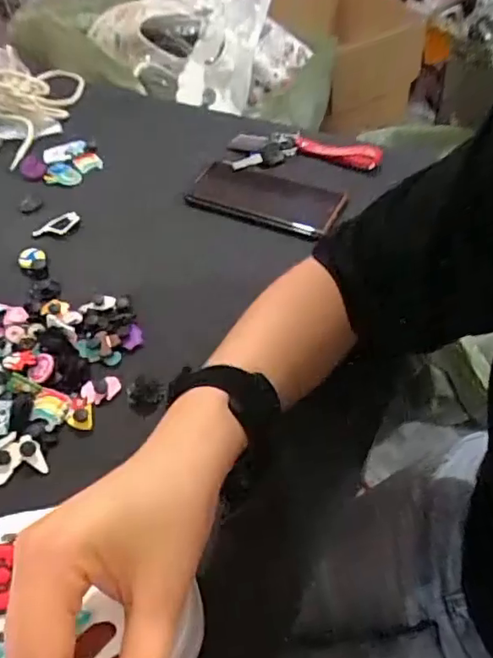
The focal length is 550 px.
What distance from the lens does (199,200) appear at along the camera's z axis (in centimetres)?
58.1

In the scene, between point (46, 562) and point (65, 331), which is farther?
point (65, 331)

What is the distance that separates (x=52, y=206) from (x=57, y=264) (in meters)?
0.119

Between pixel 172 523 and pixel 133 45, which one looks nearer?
pixel 172 523

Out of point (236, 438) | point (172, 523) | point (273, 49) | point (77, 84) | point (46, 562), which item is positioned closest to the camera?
point (46, 562)

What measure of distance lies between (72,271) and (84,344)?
9.4 centimetres

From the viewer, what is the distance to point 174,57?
31.77 inches

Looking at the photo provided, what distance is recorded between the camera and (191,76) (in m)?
0.784

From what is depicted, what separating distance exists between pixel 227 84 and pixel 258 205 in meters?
0.314

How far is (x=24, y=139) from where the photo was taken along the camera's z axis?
675 millimetres

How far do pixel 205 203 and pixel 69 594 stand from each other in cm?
45.0

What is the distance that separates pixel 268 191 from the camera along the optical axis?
59.0 centimetres

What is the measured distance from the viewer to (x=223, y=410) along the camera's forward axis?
0.274 m

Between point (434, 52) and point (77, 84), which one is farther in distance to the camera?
point (434, 52)

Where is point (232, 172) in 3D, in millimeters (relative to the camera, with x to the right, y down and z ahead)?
(-16, -173, 611)

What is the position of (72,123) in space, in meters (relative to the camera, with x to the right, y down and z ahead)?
(-0.218, -0.258, 0.700)

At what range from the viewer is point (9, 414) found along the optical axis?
43.1 centimetres

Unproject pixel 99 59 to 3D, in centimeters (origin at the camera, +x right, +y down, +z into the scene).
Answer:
(-20.6, -37.7, 78.6)

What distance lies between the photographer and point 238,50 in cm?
81.2

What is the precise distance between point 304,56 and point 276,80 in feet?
0.426

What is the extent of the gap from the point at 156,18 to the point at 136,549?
0.816 metres

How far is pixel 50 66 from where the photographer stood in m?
0.785

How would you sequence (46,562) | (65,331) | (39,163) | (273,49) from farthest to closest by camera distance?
1. (273,49)
2. (39,163)
3. (65,331)
4. (46,562)
